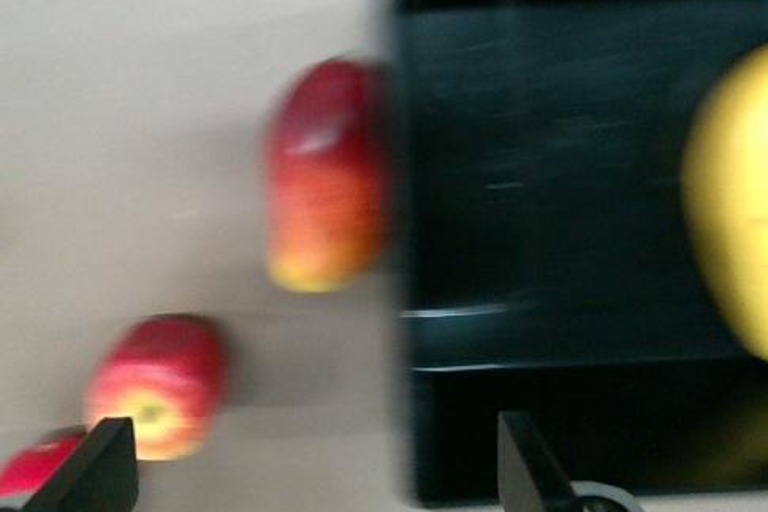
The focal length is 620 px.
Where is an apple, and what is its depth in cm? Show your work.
Position in the image: (162, 378)
Endpoints: (104, 360), (217, 407)
Size in pixels = √((217 - 104)² + (407 - 360)²) = 122 px
True size ≈ 6.4 cm
Distance from the camera = focal length · true size / size in pixels = 620 · 6.4 / 122 = 32.5 cm
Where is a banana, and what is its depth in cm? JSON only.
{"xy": [764, 124], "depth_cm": 29.5}
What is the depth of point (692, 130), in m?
0.333
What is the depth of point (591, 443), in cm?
30.9
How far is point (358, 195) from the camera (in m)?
0.289
